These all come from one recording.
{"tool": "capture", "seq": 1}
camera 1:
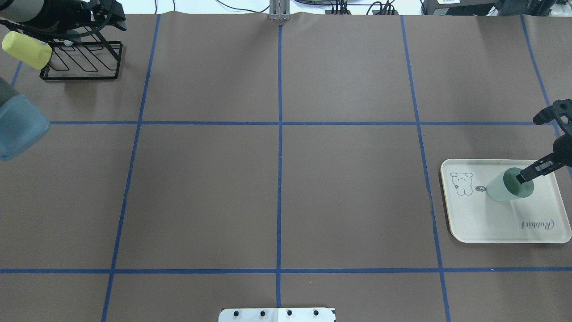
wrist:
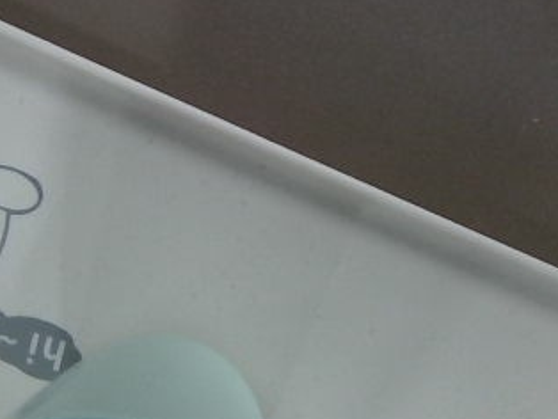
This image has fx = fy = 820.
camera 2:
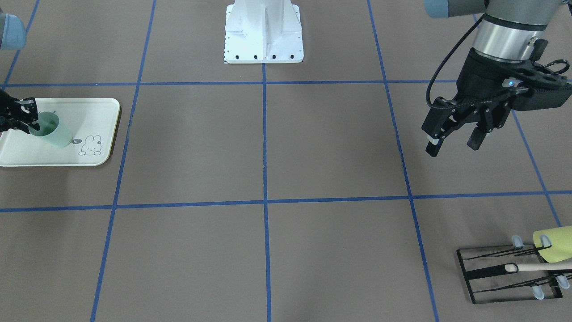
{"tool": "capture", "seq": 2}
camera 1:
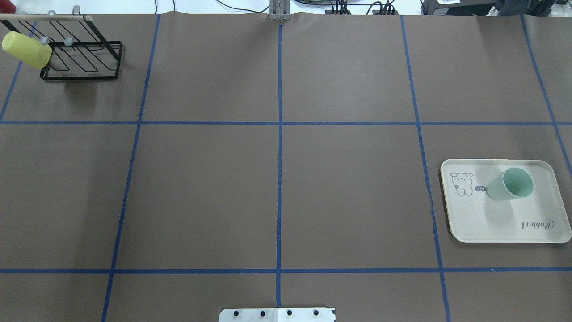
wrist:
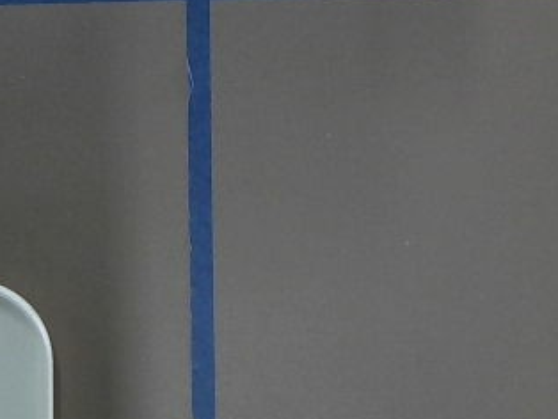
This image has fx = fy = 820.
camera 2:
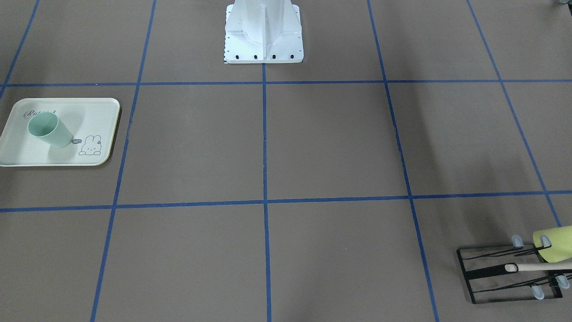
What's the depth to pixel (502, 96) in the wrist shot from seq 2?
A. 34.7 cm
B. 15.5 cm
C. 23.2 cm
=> A
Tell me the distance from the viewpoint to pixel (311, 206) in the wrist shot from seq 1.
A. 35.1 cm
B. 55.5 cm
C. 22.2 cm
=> C
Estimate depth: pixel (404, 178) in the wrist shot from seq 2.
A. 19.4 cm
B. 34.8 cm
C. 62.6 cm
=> B
